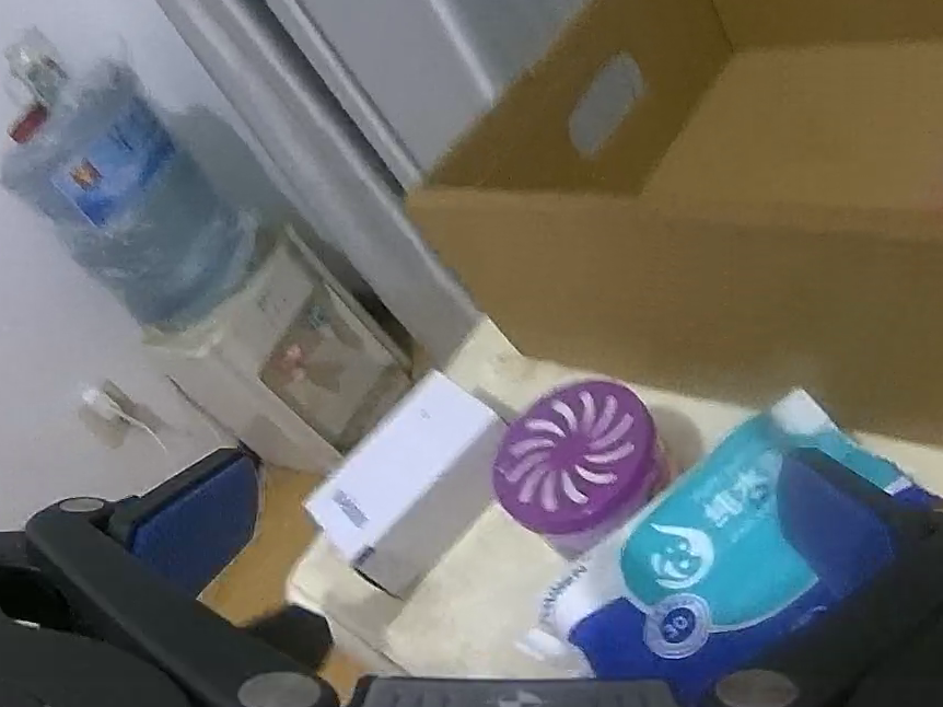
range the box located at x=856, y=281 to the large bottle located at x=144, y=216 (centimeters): 103
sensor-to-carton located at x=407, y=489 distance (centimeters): 36
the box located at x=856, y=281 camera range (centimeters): 23
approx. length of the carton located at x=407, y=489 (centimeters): 9
